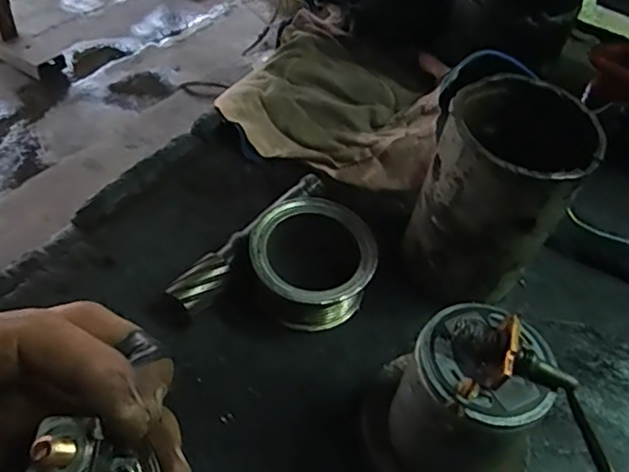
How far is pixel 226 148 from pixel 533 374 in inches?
9.48

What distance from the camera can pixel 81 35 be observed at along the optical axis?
2.573 m

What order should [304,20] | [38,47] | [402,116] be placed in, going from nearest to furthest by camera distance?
[402,116] < [304,20] < [38,47]

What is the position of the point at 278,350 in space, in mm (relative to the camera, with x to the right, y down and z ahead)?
(-18, 58, 292)

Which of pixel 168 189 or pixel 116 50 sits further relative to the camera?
pixel 116 50

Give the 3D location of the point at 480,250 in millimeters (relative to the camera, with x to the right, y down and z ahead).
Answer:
(80, 7, 274)

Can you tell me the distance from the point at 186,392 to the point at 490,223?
162mm

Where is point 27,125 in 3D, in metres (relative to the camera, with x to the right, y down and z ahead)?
(-1.055, -0.405, 2.098)

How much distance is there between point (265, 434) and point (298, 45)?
0.912ft

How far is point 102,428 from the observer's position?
15.8 centimetres

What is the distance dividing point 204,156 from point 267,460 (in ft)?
0.639

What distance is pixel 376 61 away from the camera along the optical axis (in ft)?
1.463

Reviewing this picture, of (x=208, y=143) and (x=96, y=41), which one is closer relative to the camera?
(x=208, y=143)

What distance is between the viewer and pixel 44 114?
7.195ft

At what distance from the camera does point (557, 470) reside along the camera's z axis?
26.4 centimetres

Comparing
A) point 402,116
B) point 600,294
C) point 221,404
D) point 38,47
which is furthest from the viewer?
point 38,47

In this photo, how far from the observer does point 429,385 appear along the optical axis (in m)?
0.199

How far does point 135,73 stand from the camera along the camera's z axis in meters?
2.378

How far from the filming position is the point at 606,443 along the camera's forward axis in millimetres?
277

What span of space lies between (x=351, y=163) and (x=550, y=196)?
0.150 metres

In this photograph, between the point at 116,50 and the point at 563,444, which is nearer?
the point at 563,444

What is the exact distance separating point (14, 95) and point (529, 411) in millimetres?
2455

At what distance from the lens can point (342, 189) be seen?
364mm
